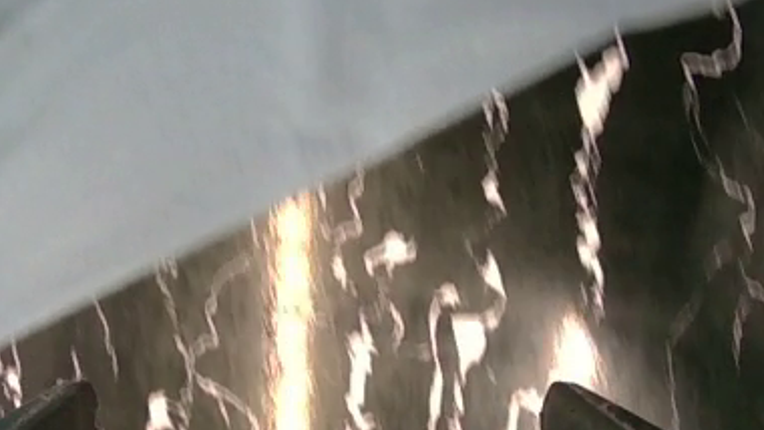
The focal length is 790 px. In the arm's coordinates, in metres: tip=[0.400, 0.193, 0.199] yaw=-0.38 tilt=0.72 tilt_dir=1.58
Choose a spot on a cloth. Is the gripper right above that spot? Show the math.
Cloth: at (97, 29)
Where the gripper would land: (467, 251)
Gap right in the image ≈ -0.159 m
Gap up in the image ≈ 0.093 m
Image right, in the arm's axes = (cos(yaw), sin(yaw)) = (cos(-0.38), sin(-0.38)) = (0.929, -0.371)
Image up, in the arm's axes = (-sin(yaw), cos(yaw)) = (0.371, 0.929)
Move = gap right * image right + gap up * image up = -0.159 * (0.929, -0.371) + 0.093 * (0.371, 0.929) = (-0.113, 0.145) m
Target = tip + move = (0.400, 0.193) + (-0.113, 0.145) = (0.287, 0.338) m
Distance to move = sqrt((-0.113)^2 + 0.145^2) = 0.184 m
Lined up (within 0.02 m)? 0.184 >= 0.02, so no
